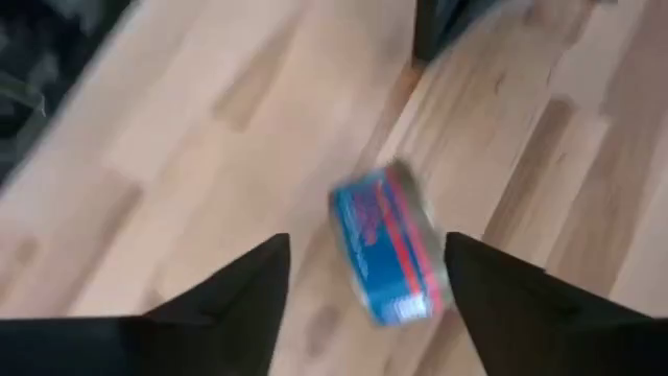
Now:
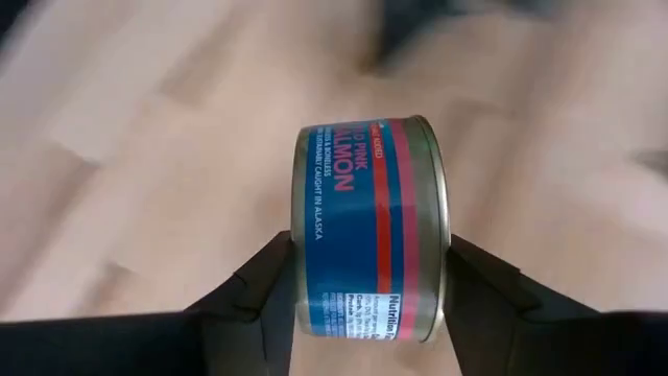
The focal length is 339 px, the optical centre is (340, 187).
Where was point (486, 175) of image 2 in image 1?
[593, 186]
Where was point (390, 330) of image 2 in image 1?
moved
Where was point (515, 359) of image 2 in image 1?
on the gripper
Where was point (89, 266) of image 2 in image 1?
[133, 292]
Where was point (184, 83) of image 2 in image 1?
[233, 99]
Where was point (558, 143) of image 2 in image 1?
out of view
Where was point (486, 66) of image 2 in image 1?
[579, 54]
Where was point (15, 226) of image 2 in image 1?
[71, 247]
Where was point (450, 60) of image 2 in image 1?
[530, 51]
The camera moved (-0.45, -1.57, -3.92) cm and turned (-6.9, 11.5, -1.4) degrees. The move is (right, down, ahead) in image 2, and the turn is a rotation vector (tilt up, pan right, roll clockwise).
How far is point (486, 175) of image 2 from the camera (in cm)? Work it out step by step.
In image 1: (593, 186)
Lens distortion: small
Without the rotation = (593, 186) rotated by (6.9, -11.5, 1.4) degrees = (501, 152)
Parallax in y = 152 - 175 = -23 px
Pixels from centre = 152 - 187 = -35 px
Depth = (focal length · move down - pixels from centre · move ahead) / parallax = (339 · (-1.57) - (-35) · (-3.92)) / (-23) = (-532.23 - 137.2) / (-23) = -669.43 / (-23) = 29.1 cm
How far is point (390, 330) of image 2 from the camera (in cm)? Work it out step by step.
In image 1: it moved, so can't triangulate
Depth by eye ≈ 9.4 cm
